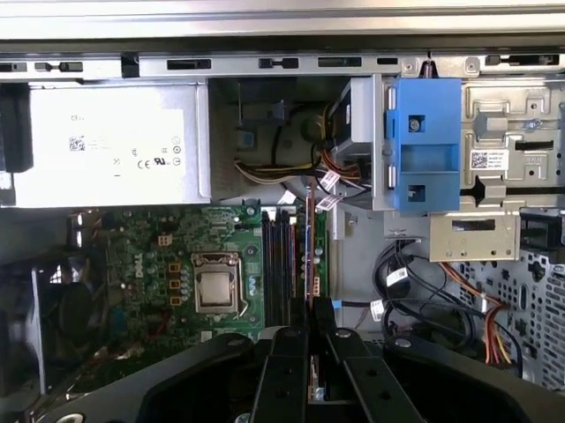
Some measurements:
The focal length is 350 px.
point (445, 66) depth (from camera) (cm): 21.5
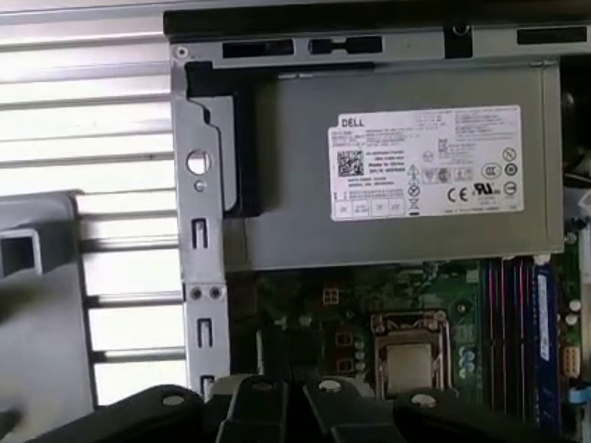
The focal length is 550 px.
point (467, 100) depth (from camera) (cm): 22.5
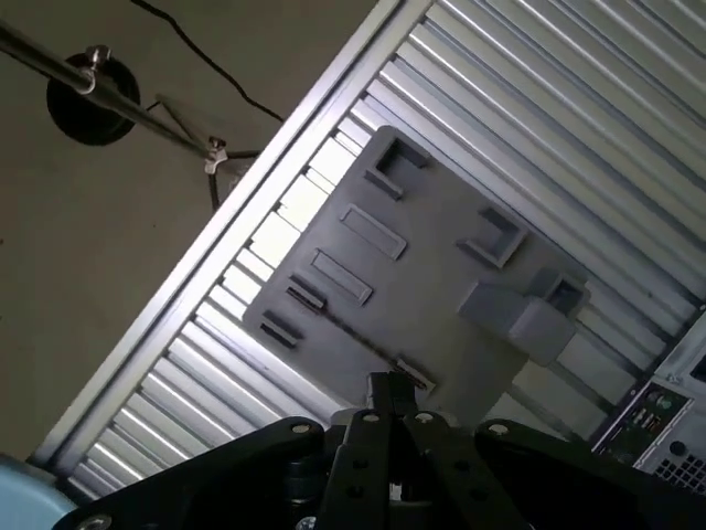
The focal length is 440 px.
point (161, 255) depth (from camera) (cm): 113.0
